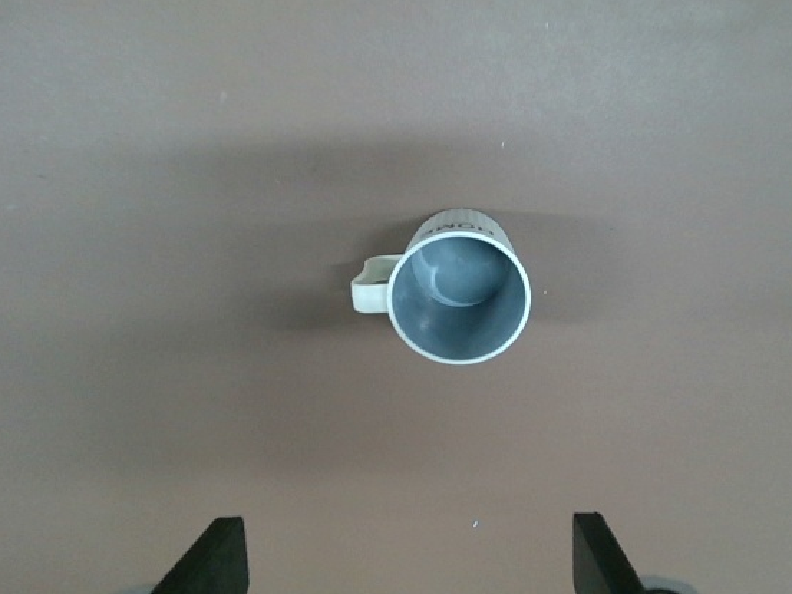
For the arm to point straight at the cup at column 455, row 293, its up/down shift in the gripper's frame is 5.0 centimeters up.
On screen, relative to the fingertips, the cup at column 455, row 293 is higher.
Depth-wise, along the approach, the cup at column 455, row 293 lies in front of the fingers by 26.3 centimeters.
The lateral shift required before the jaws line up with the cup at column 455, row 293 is 1.9 centimeters right.
